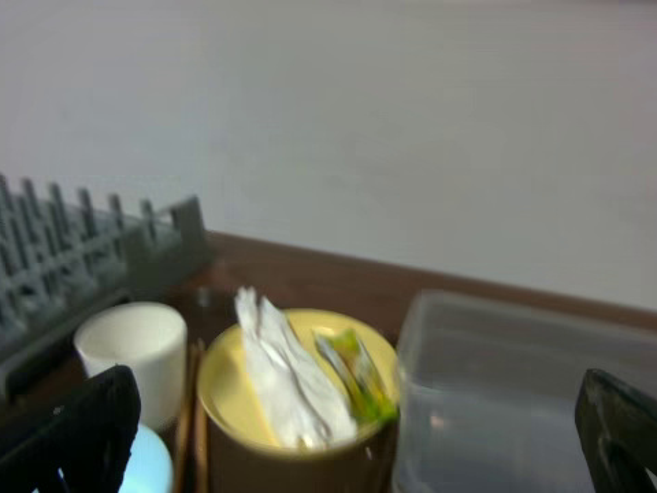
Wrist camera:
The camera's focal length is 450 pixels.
For the surface at [360, 273] and the surface at [248, 341], which is farther from the camera?
Answer:
the surface at [360, 273]
Guess how far the surface at [412, 126] is from the lens.
Answer:
22.5 in
Say the depth of the surface at [368, 212].
Answer:
25.2 in
how far away is the surface at [648, 426] from the camera in this shot
Answer:
2.8 in
What's the length of the vector from the surface at [648, 426] to the surface at [368, 212]?
Answer:
22.6 in
Are the camera and the surface at [316, 125] separated by more than 43 in? Yes or no?
Answer:
no
